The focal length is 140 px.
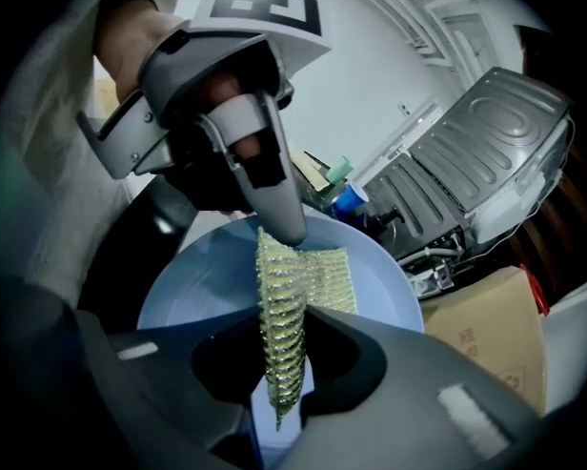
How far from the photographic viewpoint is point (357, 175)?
7.491 ft

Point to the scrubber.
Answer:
[280,300]

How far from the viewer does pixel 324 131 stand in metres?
1.730

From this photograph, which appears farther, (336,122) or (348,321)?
(336,122)

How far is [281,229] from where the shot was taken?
0.095 metres

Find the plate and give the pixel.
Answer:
(194, 290)

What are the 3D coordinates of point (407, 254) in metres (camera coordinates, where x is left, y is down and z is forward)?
(-0.459, 0.078, 0.487)

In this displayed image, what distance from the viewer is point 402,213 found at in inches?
21.63

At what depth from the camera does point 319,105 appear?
4.732 ft

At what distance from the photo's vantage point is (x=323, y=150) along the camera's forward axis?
6.446 feet

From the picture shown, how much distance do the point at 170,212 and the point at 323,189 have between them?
391mm

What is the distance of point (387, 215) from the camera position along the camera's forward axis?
288 mm

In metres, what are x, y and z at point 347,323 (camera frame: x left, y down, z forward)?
(-0.029, 0.047, 0.067)

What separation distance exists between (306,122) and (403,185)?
1.712 m

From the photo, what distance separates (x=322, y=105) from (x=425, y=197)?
5.925 ft

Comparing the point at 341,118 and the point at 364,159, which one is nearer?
the point at 341,118

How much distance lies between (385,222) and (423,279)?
5.81 inches

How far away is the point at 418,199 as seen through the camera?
1.602ft

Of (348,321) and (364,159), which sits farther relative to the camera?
(364,159)
